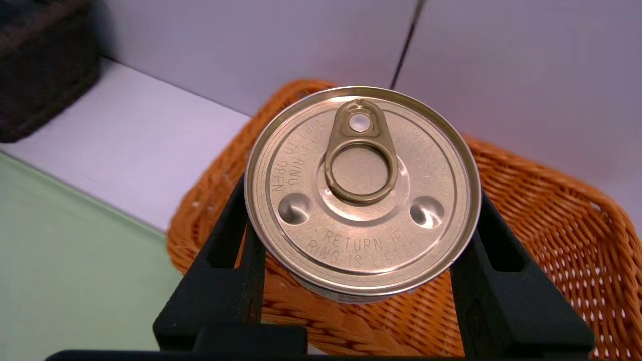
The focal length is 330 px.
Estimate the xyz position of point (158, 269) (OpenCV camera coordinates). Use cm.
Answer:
(-13.7, 7.3, 26.8)

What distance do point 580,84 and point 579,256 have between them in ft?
0.420

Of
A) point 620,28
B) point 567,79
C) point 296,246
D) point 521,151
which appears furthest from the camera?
point 521,151

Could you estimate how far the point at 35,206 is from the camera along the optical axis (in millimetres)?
288

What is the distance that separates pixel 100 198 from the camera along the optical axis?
0.986 ft

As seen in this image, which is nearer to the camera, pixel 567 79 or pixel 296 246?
pixel 296 246

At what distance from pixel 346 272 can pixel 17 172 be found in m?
0.371

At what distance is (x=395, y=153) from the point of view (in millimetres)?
91

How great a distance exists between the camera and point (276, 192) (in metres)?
0.091

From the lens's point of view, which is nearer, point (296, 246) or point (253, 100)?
point (296, 246)

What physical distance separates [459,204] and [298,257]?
0.046m

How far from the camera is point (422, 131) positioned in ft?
0.328

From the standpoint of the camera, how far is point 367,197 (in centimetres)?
8.6

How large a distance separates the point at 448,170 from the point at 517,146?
0.702 feet

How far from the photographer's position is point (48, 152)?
32.6 centimetres

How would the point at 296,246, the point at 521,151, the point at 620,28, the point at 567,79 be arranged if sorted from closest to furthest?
the point at 296,246, the point at 620,28, the point at 567,79, the point at 521,151

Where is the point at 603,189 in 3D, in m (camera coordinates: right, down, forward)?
(0.232, 0.006, 0.268)

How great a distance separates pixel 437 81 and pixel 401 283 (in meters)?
0.218

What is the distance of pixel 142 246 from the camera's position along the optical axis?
278 mm

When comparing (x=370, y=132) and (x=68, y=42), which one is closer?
(x=370, y=132)

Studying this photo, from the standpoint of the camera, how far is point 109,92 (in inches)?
15.26

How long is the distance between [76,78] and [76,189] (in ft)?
0.468

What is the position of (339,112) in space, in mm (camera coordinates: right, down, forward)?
(5, -21, 100)
